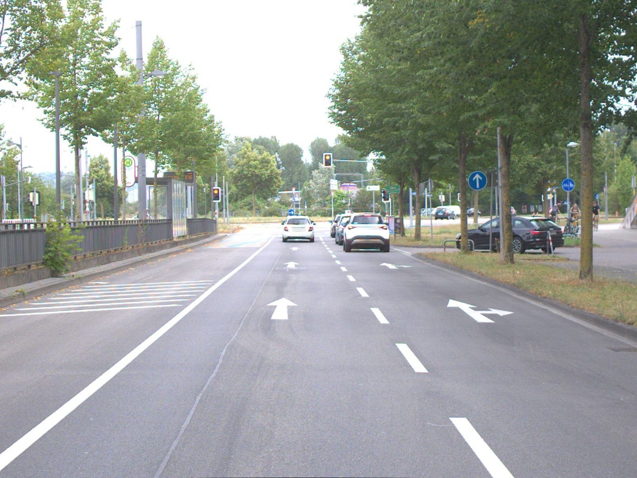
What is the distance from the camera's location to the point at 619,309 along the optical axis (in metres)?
20.1

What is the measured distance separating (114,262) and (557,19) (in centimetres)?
1656

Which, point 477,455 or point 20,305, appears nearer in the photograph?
point 477,455

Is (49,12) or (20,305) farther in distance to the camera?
(49,12)

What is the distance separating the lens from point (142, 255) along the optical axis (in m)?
42.8

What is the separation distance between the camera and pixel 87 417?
10003 millimetres

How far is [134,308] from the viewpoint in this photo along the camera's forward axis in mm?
21810

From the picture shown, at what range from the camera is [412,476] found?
8.03 m

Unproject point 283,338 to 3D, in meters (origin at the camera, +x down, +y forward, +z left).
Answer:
(1.21, 16.71, 0.43)

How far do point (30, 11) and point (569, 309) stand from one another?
1217cm

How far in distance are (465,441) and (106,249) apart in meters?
27.9

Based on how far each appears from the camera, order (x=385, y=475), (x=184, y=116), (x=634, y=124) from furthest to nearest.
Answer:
1. (x=184, y=116)
2. (x=634, y=124)
3. (x=385, y=475)

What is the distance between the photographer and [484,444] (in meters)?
9.14

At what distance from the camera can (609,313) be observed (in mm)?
19974

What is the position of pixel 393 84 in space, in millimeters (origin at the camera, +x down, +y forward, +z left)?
(-5218, 46452, -2554)

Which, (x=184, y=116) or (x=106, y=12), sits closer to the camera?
(x=106, y=12)

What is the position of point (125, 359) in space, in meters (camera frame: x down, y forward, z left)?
(1.26, 14.44, 2.05)

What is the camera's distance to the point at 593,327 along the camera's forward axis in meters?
19.1

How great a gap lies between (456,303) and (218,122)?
44.8 meters

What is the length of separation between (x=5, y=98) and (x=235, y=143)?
39.8 meters

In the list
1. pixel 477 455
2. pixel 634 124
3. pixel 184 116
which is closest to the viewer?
pixel 477 455

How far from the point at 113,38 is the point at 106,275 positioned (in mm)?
8379

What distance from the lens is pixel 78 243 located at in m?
30.0
